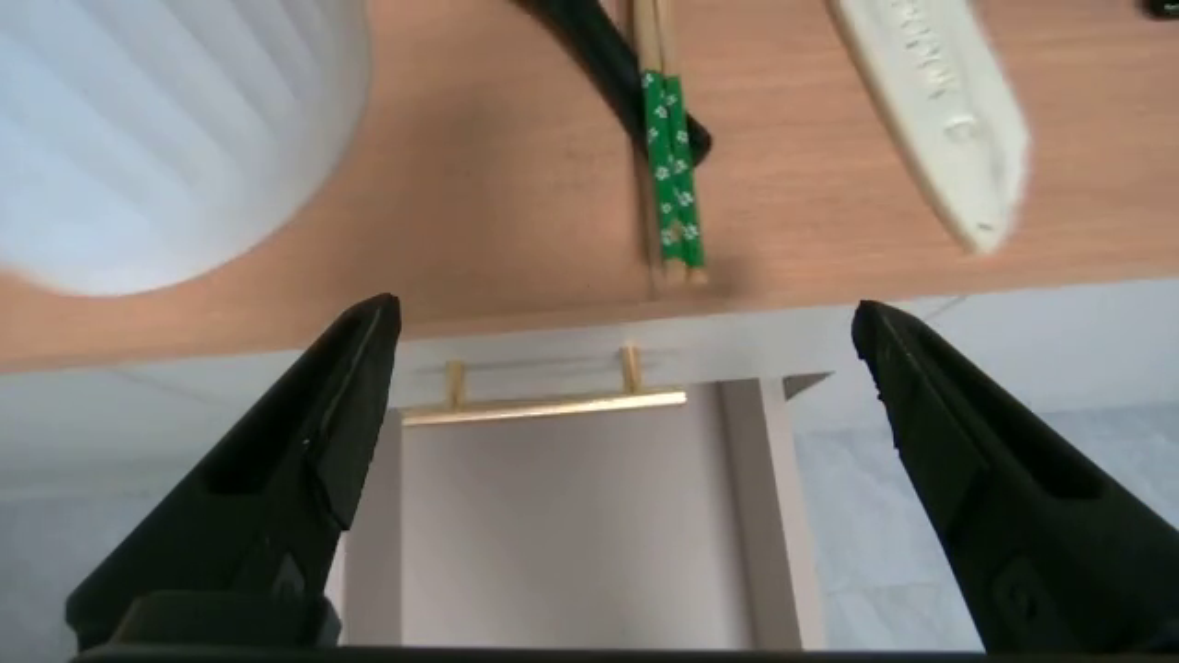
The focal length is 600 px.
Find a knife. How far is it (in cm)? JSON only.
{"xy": [931, 111], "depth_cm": 21.0}
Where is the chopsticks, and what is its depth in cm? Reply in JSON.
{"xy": [665, 166], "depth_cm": 19.3}
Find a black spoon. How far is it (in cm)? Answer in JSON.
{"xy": [581, 45], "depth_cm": 21.7}
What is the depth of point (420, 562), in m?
0.505
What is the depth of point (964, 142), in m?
0.205
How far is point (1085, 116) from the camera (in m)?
0.217
